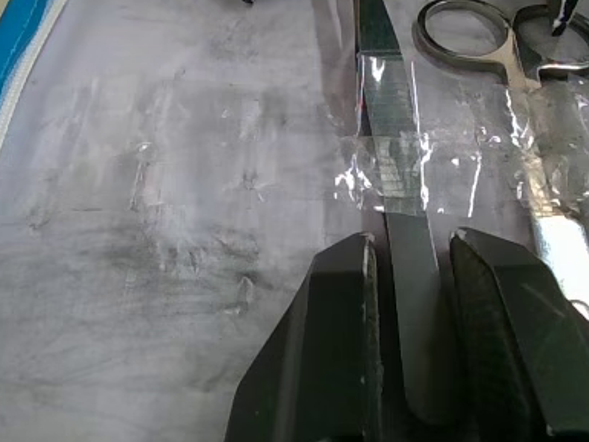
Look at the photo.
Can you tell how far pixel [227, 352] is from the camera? 3.8 in
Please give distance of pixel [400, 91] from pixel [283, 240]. 1.6 in
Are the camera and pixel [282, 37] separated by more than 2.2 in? yep
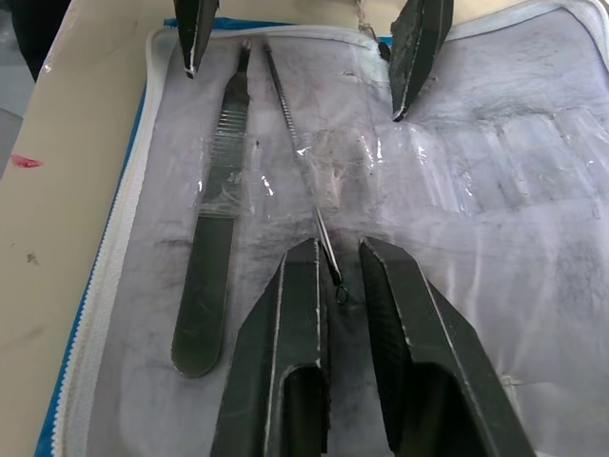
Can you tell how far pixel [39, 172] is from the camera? 4.6 in
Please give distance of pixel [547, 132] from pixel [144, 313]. 5.7 in
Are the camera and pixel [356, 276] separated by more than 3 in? yep
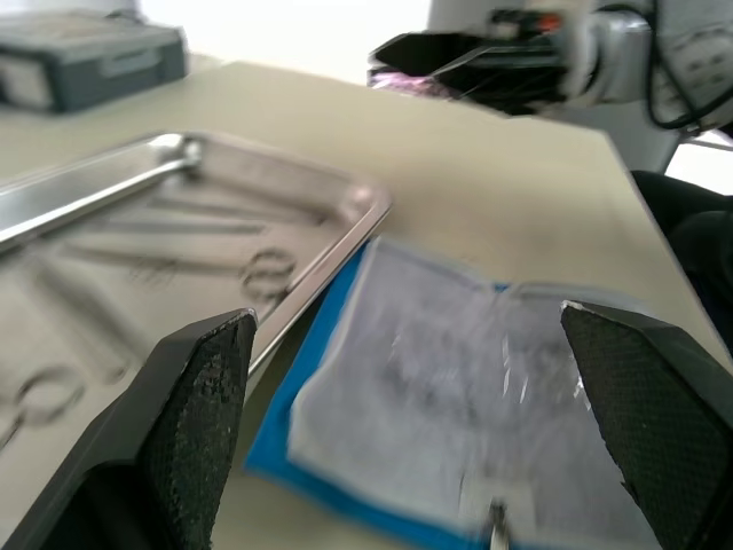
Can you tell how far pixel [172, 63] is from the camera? 22.3 in
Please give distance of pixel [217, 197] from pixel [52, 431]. 8.1 in
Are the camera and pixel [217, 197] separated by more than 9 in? yep
